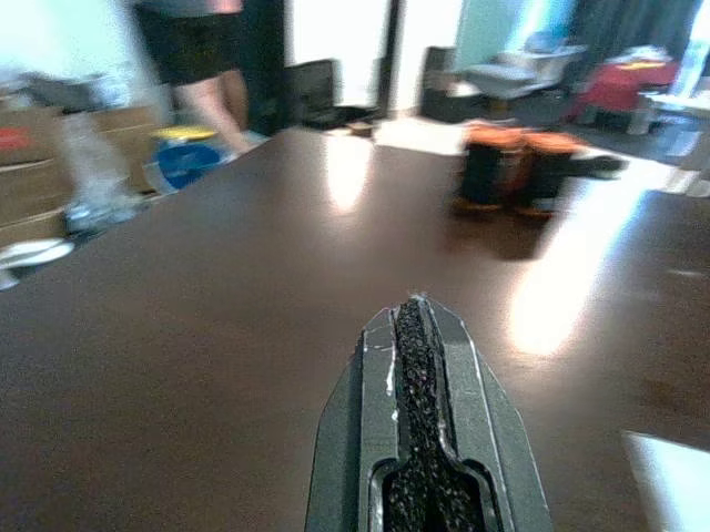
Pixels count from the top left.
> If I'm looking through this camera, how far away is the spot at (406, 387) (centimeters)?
7.7 cm
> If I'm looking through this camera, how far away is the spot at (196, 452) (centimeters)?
24.5 cm
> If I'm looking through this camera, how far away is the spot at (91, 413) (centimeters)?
26.2 cm
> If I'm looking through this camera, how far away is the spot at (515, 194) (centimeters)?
57.1 cm
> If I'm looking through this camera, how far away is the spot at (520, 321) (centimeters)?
37.2 cm
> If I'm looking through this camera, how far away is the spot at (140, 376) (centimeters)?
28.8 cm
